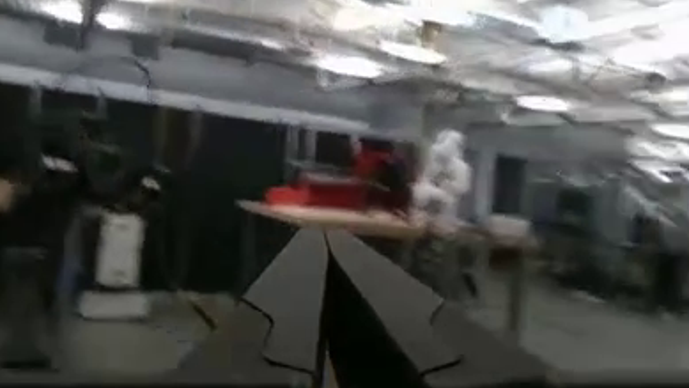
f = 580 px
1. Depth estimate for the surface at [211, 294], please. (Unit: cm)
436.8 cm
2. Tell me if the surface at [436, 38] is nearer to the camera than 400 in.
yes
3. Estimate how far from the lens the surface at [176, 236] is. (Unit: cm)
423.4 cm
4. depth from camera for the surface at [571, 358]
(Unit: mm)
4469 mm
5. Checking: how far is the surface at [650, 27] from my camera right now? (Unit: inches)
202.3 in
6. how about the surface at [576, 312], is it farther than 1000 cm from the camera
no
